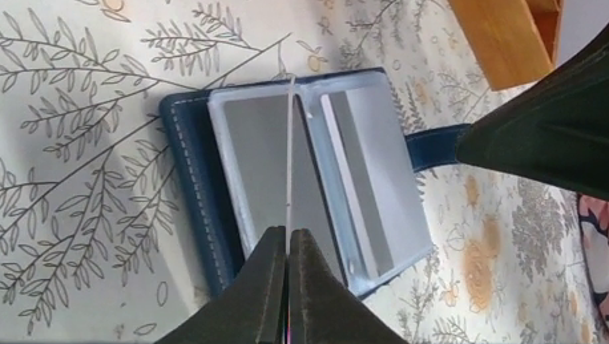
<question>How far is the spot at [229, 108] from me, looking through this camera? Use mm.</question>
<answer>Approximately 196 mm</answer>
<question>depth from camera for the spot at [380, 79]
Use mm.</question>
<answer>Approximately 291 mm</answer>
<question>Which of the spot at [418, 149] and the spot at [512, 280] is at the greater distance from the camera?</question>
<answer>The spot at [512, 280]</answer>
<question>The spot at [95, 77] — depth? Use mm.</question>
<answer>Approximately 174 mm</answer>
